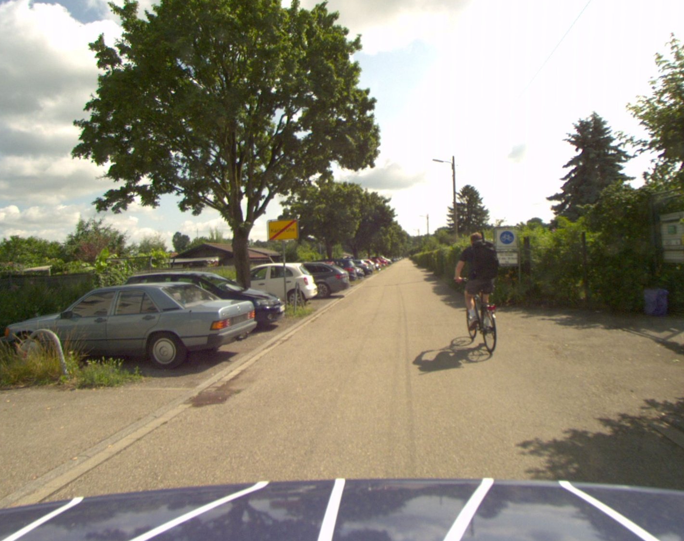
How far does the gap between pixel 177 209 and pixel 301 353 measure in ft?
31.4

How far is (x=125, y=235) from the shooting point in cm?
2981

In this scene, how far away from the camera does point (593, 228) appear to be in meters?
9.60

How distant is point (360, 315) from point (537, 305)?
4787 millimetres

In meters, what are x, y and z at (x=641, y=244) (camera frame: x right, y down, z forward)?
(6.37, -0.56, 9.32)

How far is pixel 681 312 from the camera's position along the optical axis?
351 inches

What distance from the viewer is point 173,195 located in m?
13.9

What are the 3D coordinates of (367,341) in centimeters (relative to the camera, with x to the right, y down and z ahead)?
(50, 146, 906)

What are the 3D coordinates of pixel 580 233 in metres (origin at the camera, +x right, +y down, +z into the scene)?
(5.88, -0.92, 10.85)

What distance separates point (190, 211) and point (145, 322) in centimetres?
927

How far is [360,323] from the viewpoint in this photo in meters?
11.4

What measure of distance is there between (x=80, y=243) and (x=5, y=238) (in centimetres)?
2523

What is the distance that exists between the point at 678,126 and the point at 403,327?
702cm

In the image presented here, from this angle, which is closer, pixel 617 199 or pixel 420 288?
pixel 617 199

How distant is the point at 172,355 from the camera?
22.7ft

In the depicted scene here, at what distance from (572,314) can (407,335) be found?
423 centimetres

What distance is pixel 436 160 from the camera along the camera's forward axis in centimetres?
2705

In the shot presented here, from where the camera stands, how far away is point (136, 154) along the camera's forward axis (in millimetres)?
10234

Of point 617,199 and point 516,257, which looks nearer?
point 617,199

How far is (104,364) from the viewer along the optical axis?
8051 mm

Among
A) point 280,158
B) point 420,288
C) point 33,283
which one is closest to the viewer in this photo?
point 33,283

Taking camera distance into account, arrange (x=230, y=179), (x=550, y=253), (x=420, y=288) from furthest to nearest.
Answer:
(x=420, y=288) → (x=230, y=179) → (x=550, y=253)

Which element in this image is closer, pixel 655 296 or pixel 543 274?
pixel 655 296
